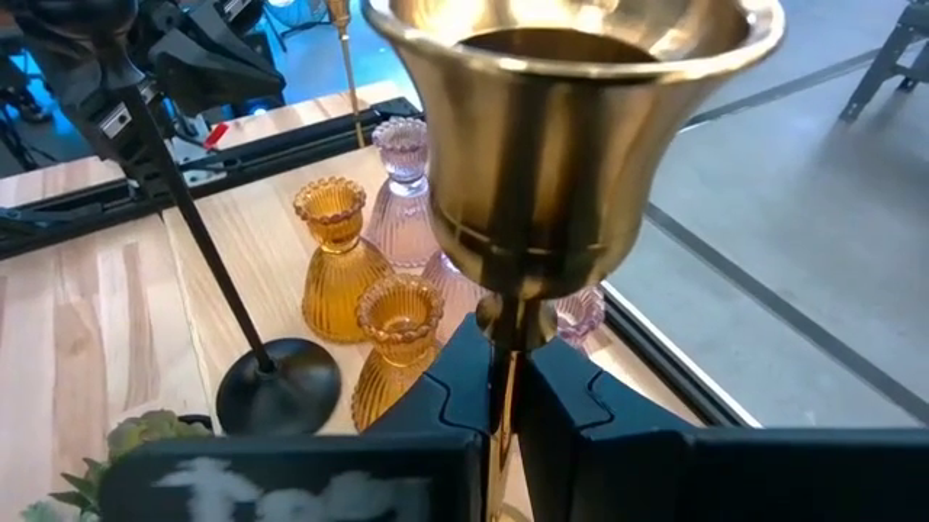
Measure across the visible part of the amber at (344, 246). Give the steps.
Real size ≈ 10.0 cm
Endpoints: (339, 178), (351, 340)
Size in pixels = √((351 − 339)² + (340 − 178)²) = 162 px
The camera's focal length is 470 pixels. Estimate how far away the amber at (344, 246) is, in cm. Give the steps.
Distance = focal length × real size / size in pixels = 470 × 10.0 / 162 = 29.0 cm
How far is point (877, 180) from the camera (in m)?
2.03
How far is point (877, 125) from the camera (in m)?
2.34
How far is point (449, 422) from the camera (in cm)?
6.0
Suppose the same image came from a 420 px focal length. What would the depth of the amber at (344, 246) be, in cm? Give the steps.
Distance = focal length × real size / size in pixels = 420 × 10.0 / 162 = 25.9 cm
